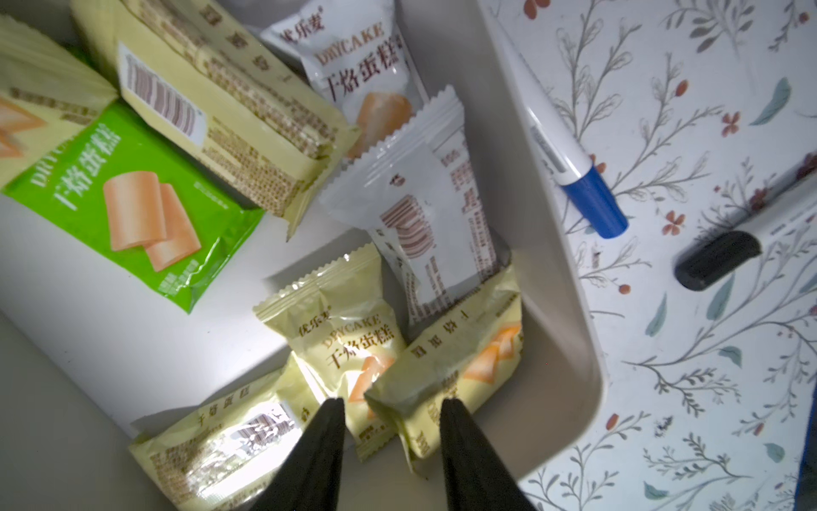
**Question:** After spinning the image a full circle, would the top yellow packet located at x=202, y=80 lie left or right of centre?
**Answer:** left

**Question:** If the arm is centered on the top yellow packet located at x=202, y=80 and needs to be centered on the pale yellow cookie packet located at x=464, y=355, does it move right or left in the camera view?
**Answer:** right

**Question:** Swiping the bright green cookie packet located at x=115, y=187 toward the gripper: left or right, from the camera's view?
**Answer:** right

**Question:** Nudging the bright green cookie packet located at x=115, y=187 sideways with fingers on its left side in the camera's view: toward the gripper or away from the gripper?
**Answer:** toward the gripper

